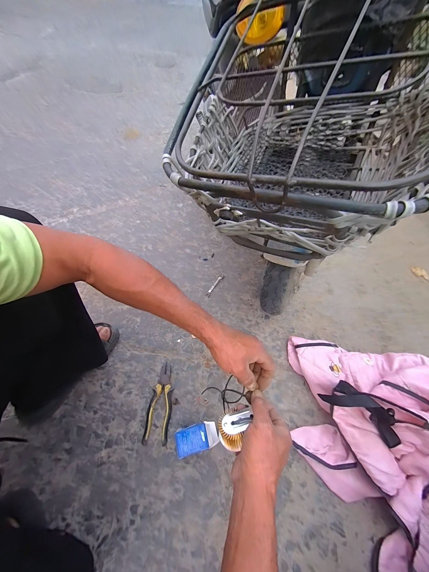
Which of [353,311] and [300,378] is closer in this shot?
[300,378]

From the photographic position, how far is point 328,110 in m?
0.293

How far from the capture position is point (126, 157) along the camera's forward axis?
1.261 metres

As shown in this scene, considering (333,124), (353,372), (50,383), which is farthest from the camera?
(353,372)

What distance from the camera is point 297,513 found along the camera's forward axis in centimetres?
43.7

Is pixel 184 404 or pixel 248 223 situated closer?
pixel 248 223

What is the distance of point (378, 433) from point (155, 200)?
48.34 inches

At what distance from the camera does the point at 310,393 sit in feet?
1.867

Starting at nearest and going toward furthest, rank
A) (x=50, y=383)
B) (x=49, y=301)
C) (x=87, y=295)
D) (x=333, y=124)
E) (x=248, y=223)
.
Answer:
(x=248, y=223), (x=333, y=124), (x=49, y=301), (x=50, y=383), (x=87, y=295)

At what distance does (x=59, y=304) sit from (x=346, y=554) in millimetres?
817

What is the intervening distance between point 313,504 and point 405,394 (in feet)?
1.121

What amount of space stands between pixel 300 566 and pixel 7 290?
0.730 meters

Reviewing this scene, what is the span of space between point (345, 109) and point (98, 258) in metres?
0.431

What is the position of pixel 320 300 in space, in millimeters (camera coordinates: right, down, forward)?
(419, 58, 759)

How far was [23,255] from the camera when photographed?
0.210 meters

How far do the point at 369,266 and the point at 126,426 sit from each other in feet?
3.622

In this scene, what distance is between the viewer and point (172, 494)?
439mm

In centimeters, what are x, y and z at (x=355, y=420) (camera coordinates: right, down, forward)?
(33.7, 31.9, 45.7)

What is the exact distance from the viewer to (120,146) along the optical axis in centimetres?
131.9

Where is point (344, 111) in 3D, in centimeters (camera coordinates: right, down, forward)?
(19.7, -26.5, 29.2)

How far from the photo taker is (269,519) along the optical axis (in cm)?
21.0

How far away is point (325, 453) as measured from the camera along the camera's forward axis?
47.2 cm

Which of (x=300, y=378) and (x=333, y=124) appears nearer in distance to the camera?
(x=333, y=124)
